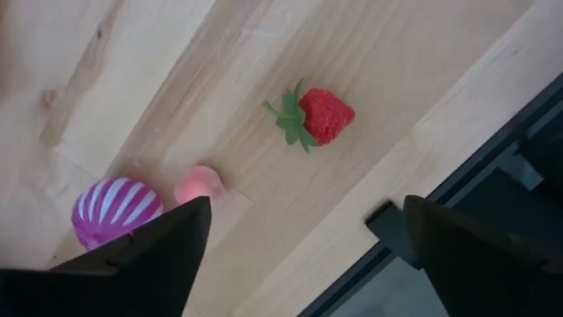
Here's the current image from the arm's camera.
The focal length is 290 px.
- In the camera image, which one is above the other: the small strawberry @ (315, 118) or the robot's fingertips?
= the small strawberry @ (315, 118)
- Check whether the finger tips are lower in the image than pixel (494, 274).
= no
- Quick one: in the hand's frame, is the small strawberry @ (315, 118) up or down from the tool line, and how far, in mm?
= up by 24
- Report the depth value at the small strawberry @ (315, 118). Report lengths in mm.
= 155
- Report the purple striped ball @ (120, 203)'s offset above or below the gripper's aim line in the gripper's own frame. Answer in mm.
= down by 25
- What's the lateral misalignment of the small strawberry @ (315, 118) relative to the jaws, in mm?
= right by 7
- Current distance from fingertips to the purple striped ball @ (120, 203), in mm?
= 121
